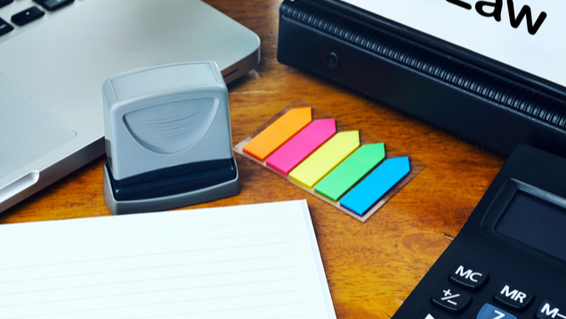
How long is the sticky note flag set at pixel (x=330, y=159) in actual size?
Approx. 6.3 centimetres.
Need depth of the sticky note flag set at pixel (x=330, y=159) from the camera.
Approx. 40.4 centimetres.
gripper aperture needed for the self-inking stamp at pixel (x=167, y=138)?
Approx. 5.6 centimetres.
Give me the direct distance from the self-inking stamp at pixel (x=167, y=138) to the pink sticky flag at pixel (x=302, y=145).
Approx. 6.2 centimetres.
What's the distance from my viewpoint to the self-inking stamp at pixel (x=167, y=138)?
Approx. 38.0 centimetres.
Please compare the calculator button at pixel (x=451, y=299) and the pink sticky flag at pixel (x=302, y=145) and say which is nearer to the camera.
The calculator button.
